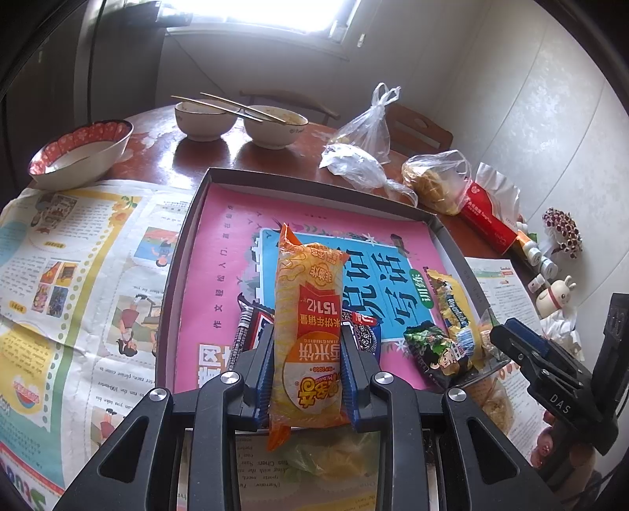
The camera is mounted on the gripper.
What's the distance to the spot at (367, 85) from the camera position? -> about 95.8 cm
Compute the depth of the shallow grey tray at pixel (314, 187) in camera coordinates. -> about 25.9 cm
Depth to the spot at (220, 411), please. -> about 6.1 cm
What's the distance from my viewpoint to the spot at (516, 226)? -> about 39.4 cm
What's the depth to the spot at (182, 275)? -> about 15.3 cm
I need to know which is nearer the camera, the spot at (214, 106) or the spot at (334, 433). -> the spot at (334, 433)
